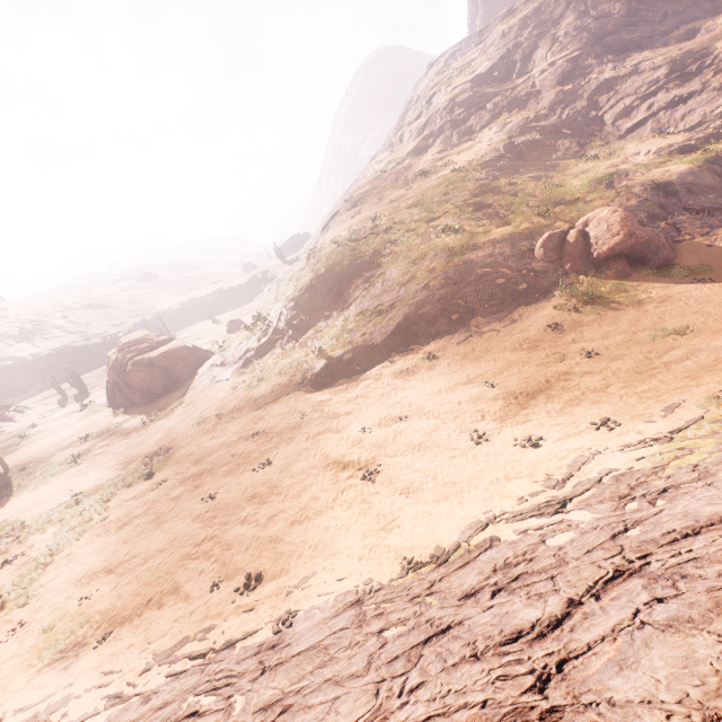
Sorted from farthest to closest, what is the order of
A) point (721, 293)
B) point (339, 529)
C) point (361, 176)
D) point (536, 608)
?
point (361, 176) > point (721, 293) > point (339, 529) > point (536, 608)

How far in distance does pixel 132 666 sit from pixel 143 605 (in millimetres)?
2378

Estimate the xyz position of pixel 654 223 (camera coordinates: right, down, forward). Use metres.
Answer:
(15.30, -7.14, 18.80)

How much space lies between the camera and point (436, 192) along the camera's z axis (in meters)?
27.6

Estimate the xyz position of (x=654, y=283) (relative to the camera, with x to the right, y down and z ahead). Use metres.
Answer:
(12.97, -3.41, 15.93)

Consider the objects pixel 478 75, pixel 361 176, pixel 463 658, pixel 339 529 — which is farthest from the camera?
pixel 361 176

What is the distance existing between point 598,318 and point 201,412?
2051 cm

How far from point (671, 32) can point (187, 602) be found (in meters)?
54.2

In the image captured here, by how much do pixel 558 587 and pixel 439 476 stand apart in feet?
19.7

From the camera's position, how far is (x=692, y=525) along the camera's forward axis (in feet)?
15.1

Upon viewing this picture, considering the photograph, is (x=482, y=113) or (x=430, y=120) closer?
(x=482, y=113)

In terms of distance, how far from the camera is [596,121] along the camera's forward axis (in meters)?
29.7

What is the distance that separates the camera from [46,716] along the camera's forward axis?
707 cm

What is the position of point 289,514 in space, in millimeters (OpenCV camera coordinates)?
(-2218, 4769, 11180)

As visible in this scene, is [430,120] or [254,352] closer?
[254,352]

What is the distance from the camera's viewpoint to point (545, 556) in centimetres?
554

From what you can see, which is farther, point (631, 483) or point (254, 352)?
point (254, 352)

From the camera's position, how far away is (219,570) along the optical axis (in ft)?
33.0

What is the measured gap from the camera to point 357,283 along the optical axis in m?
22.6

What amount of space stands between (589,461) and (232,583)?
30.4ft

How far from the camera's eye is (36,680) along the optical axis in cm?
854

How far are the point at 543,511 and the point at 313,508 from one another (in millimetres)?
6622

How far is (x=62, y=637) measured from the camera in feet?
31.9
